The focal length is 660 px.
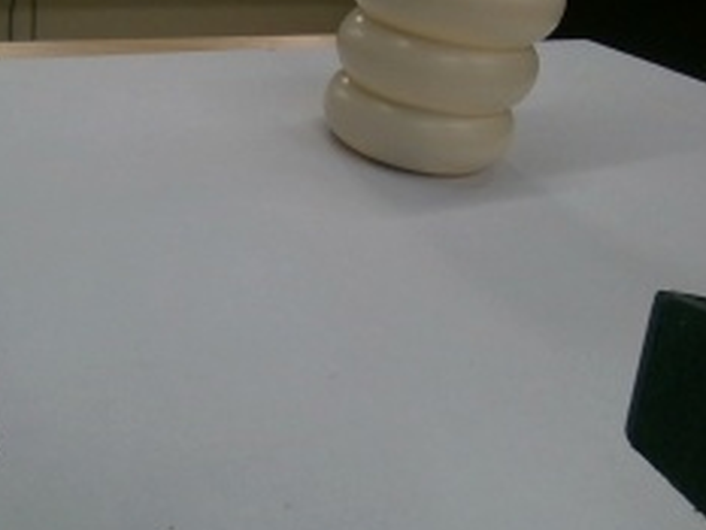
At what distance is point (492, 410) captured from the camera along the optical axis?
8.41 inches

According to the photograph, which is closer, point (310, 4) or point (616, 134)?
point (616, 134)

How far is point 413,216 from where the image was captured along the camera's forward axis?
315 mm

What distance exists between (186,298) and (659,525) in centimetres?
15.6

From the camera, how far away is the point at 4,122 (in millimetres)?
307

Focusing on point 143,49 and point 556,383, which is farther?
point 143,49

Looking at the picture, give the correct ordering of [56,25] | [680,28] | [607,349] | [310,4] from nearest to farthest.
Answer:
[607,349] < [680,28] < [56,25] < [310,4]

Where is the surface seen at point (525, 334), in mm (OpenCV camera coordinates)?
(62, 26, 254)

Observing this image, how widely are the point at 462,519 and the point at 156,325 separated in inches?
4.28

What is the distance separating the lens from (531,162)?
0.410 metres

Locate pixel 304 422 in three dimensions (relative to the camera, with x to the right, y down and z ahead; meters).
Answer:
(-0.014, 0.046, 0.189)

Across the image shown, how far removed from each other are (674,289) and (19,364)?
0.270 meters

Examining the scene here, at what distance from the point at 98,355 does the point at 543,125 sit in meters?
0.369

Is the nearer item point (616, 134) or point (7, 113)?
point (7, 113)

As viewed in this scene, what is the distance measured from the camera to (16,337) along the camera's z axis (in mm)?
188

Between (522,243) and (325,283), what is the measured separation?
0.353ft

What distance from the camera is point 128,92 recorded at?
37.4 cm

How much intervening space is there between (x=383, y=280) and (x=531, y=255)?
0.080m

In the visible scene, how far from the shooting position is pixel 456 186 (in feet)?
1.164

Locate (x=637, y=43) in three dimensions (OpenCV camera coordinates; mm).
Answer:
(345, -272, 901)

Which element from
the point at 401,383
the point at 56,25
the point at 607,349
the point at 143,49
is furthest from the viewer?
the point at 56,25

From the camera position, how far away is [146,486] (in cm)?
15.7

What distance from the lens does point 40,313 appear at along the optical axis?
7.83 inches
